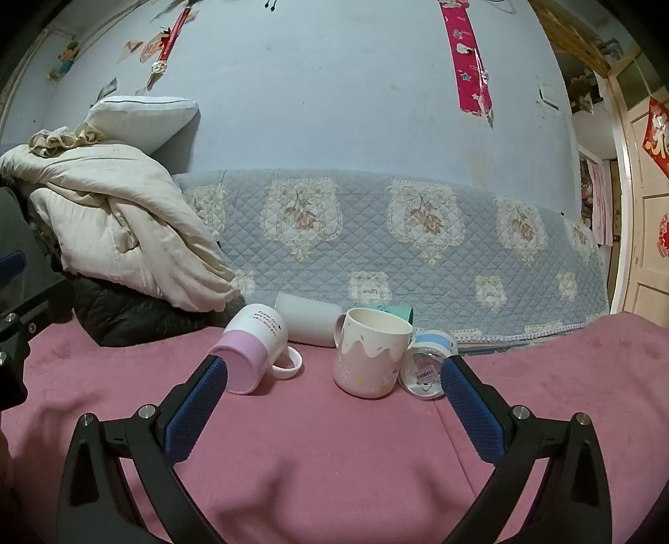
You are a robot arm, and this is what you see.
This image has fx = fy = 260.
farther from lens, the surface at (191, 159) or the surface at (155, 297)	surface at (191, 159)
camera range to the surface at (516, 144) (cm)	57.3
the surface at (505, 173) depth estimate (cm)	59.6
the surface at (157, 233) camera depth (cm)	33.5
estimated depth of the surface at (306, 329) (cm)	39.7
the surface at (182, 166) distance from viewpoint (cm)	65.8
